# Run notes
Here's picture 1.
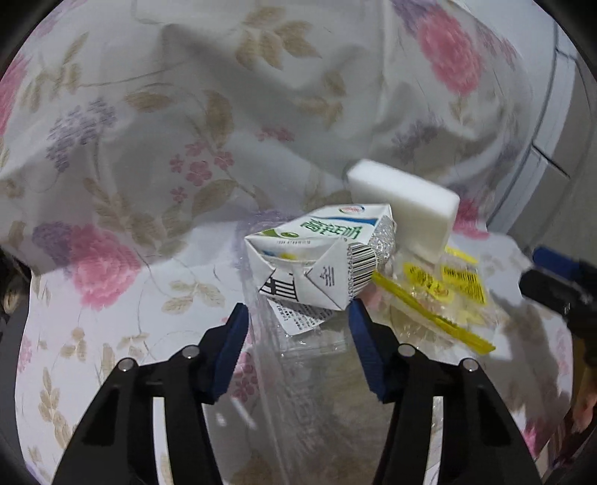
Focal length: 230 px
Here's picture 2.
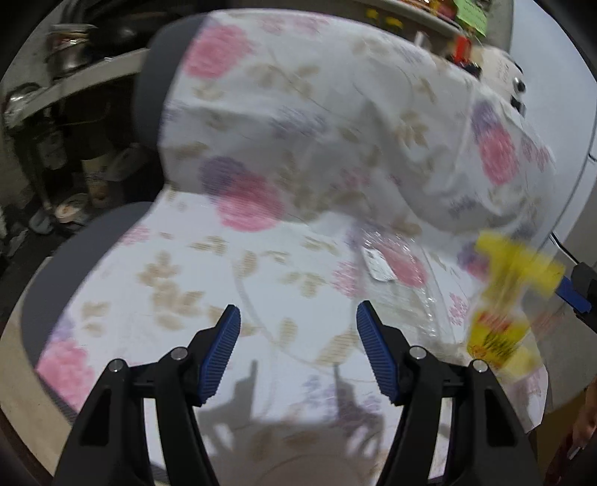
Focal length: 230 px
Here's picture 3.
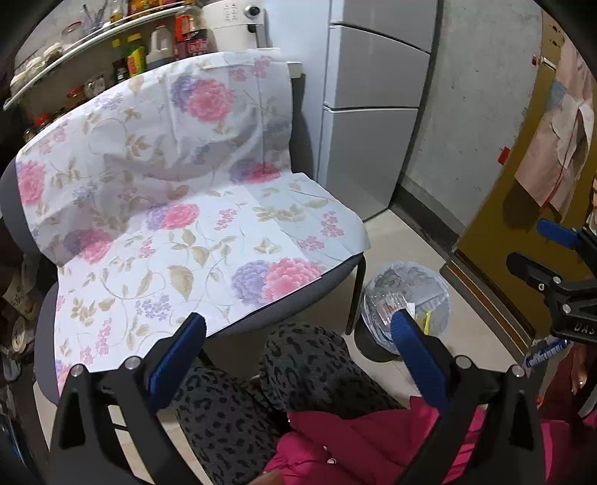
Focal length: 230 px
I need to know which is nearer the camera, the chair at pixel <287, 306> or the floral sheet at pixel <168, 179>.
The chair
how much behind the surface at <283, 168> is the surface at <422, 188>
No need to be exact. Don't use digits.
Forty centimetres
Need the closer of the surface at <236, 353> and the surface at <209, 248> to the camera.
The surface at <209, 248>
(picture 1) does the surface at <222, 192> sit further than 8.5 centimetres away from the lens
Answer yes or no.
Yes
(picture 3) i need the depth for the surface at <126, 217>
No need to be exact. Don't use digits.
Forty-five centimetres
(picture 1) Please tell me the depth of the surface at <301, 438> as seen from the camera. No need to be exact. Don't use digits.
Eleven centimetres
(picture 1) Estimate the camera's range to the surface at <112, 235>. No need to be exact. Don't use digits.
Seventeen centimetres
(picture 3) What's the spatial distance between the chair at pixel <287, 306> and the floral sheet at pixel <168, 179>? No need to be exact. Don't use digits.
Forty-one centimetres
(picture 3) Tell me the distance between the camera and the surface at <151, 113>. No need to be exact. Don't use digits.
Thirty-five centimetres
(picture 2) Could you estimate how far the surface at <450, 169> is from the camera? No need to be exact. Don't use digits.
Twenty-nine centimetres
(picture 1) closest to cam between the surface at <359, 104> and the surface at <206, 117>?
The surface at <206, 117>
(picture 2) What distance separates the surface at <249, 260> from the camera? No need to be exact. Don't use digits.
Twenty-eight centimetres
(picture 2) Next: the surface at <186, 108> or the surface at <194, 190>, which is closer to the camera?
The surface at <186, 108>
